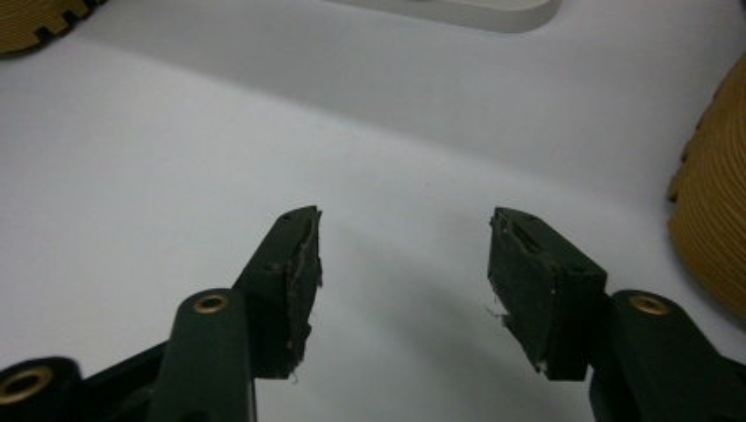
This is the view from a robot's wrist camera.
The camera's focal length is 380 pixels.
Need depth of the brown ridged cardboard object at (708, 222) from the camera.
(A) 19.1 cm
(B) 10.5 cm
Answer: B
